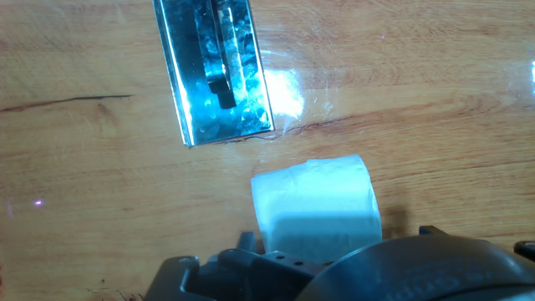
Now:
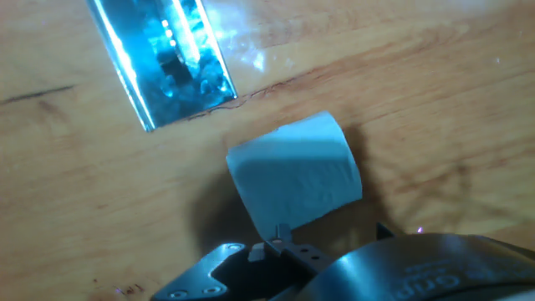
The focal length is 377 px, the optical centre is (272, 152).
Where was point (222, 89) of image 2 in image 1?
[261, 119]
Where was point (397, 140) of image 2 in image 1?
[427, 200]
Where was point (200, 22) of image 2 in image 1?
[252, 57]
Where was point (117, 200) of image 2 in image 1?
[143, 206]
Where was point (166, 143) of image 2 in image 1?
[200, 161]
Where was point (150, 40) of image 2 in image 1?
[205, 66]
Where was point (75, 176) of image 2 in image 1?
[112, 176]
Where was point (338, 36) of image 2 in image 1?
[379, 89]
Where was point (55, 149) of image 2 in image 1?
[101, 148]
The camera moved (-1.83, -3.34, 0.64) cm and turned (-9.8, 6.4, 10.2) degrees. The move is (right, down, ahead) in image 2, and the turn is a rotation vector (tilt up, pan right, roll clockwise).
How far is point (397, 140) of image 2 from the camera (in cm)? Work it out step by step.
Same point in image 1: (427, 200)
Lens distortion: small
Corrected for the turn = (427, 200) rotated by (9.8, -6.4, -10.2) degrees = (380, 112)
Disparity in y = 112 - 140 = -28 px
Pixels from centre = 112 - 152 = -40 px
Depth = (focal length * move down - pixels from centre * move ahead) / disparity = (377 * (-3.34) - (-40) * 0.64) / (-28) = (-1259.18 - (-25.6)) / (-28) = -1233.58 / (-28) = 44.1 cm
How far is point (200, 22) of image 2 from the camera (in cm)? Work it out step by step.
Same point in image 1: (252, 57)
Lens distortion: small
Corrected for the turn = (252, 57) rotated by (9.8, -6.4, -10.2) degrees = (183, -8)
Disparity in y = -8 - 22 = -30 px
Pixels from centre = -8 - 152 = -160 px
Depth = (focal length * move down - pixels from centre * move ahead) / disparity = (377 * (-3.34) - (-160) * 0.64) / (-30) = (-1259.18 - (-102.4)) / (-30) = -1156.78 / (-30) = 38.6 cm
